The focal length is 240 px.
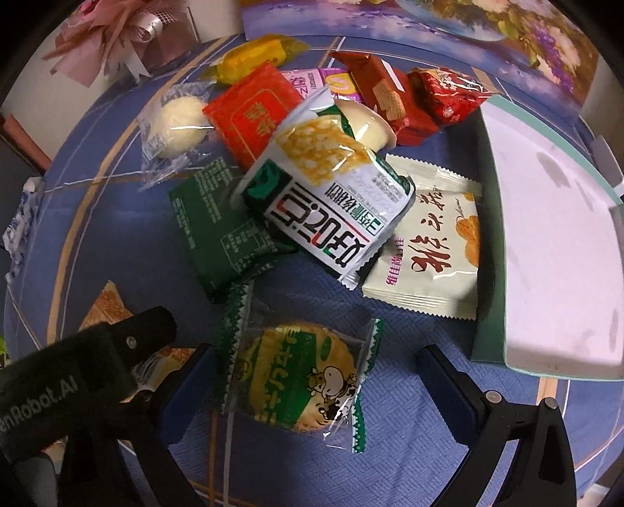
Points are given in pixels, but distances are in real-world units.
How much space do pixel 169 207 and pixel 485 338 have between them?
0.672 ft

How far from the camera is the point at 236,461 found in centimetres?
9.1

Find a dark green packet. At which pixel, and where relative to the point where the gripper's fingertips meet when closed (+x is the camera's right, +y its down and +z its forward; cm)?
(218,233), offset (-4.4, -5.5, -3.0)

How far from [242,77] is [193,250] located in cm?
17.5

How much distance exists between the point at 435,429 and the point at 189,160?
21.7 cm

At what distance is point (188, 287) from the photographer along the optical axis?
119 mm

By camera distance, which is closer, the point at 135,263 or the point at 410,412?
the point at 410,412

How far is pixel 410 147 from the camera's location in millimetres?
135

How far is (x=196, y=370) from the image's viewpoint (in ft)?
0.257

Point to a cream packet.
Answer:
[433,254]

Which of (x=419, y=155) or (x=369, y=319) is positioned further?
(x=419, y=155)

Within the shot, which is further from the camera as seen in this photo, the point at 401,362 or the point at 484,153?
the point at 484,153

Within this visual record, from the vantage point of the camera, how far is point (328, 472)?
88 millimetres

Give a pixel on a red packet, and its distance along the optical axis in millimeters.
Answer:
(254, 113), 111 millimeters

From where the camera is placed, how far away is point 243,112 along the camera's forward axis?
0.368 ft

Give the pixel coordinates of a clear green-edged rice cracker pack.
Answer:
[300, 378]

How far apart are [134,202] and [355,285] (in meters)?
0.175

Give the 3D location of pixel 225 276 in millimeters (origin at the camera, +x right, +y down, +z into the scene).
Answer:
(-38, 1, 95)

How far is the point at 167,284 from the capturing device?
120mm

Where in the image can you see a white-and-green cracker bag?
(323, 199)

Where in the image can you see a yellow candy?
(254, 56)

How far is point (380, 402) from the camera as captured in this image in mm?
97

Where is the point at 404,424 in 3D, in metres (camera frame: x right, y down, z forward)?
(0.042, 0.072, 0.092)
